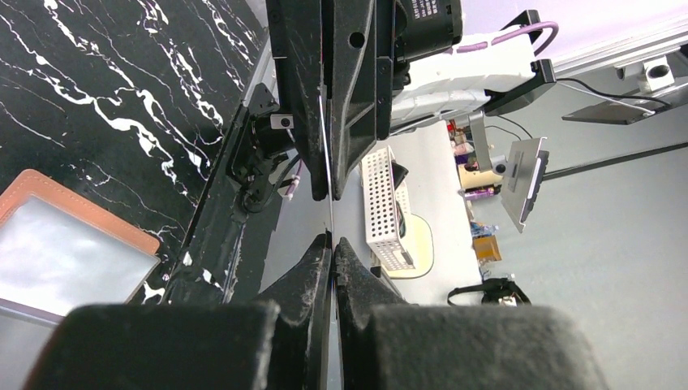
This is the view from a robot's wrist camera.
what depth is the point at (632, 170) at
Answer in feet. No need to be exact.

8 ft

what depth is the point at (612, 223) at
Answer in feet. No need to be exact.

8 ft

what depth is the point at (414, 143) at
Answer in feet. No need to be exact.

10 ft

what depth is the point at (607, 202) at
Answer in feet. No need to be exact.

8 ft

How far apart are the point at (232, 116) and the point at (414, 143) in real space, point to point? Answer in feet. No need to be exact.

9 ft

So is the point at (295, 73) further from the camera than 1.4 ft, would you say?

no

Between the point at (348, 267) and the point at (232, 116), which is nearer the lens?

the point at (348, 267)

